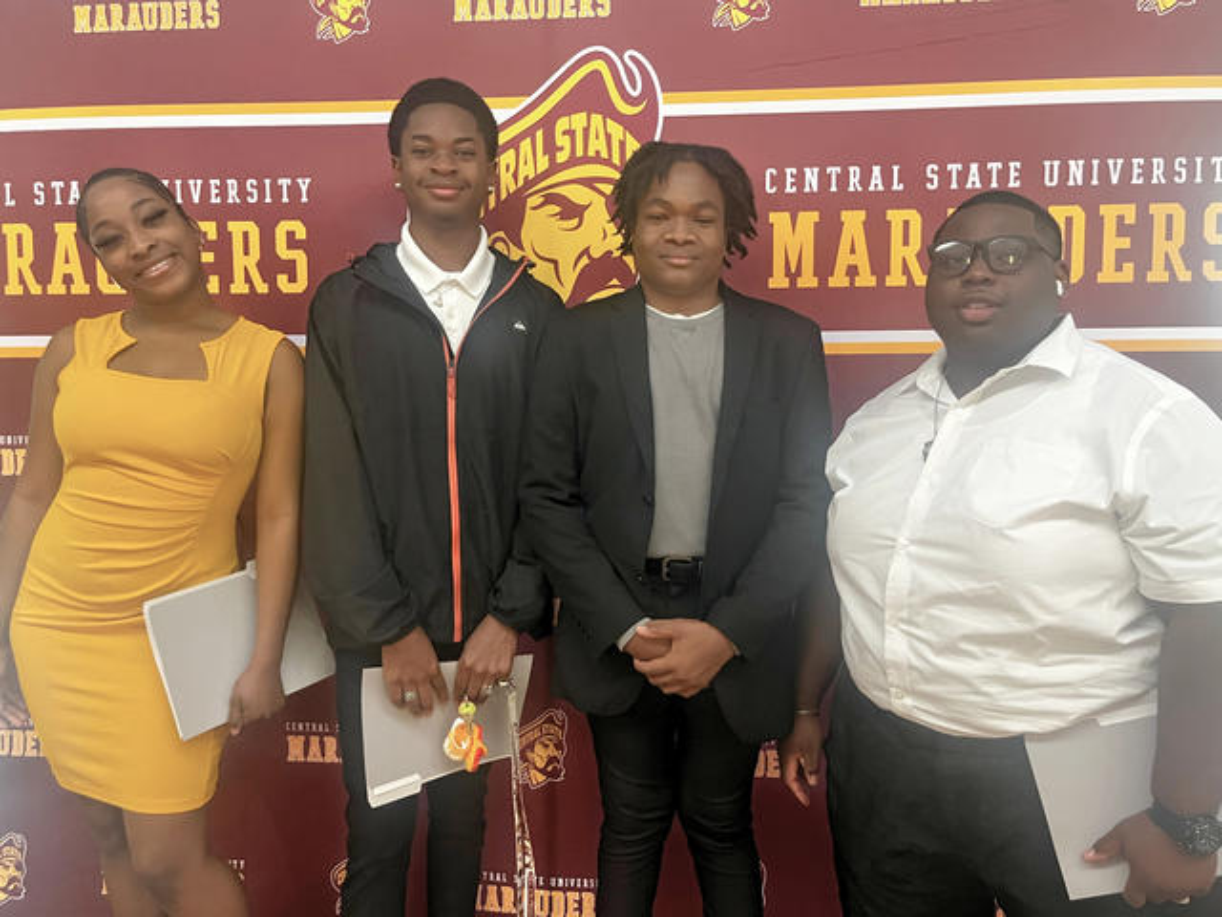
> How much distance separates the camera from the black eyeglasses?
About 149 centimeters
> From the camera, how far is the silver chain necklace?
About 154 centimeters
> What's the z-distance of the yellow sleeveless dress from the camera?
About 177 centimeters
